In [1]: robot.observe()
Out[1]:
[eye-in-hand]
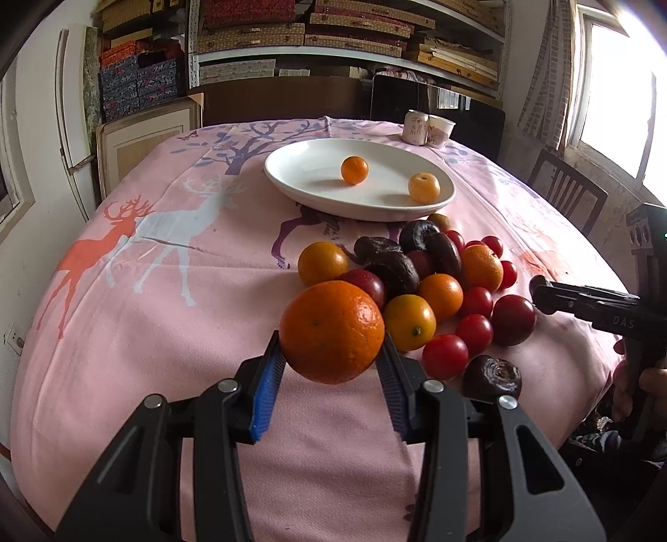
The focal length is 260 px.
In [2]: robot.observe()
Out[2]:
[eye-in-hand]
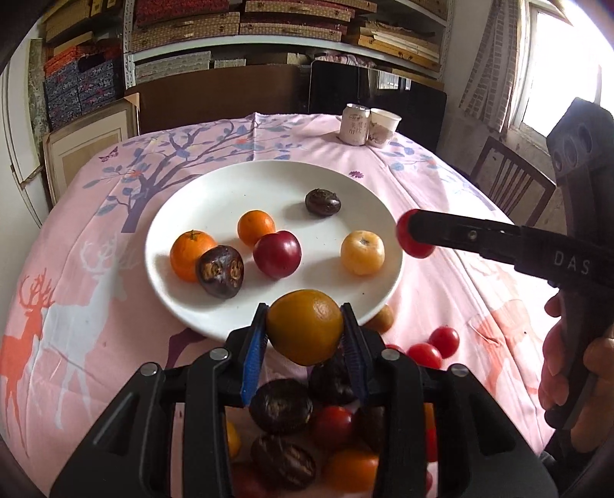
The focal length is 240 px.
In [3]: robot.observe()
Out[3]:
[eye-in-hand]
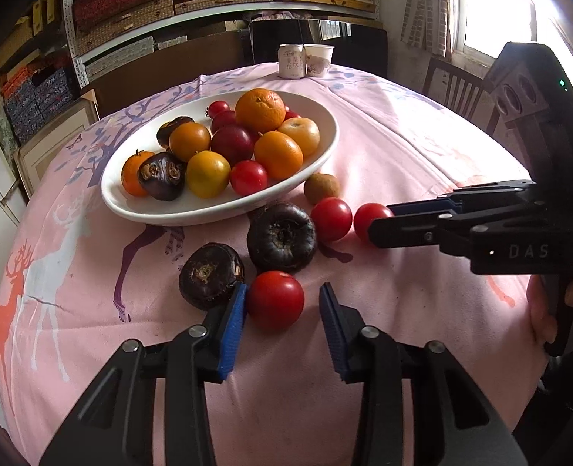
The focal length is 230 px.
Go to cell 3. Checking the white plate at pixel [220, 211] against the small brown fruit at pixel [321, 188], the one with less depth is the white plate.
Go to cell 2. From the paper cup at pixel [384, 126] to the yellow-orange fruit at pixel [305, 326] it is 50.7 cm.
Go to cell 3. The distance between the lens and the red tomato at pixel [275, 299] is 10.7 cm.
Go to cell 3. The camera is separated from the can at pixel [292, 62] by 41.6 cm.
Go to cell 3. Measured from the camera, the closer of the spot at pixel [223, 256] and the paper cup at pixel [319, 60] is the spot at pixel [223, 256].
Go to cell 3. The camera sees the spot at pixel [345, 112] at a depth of 30.4 cm.
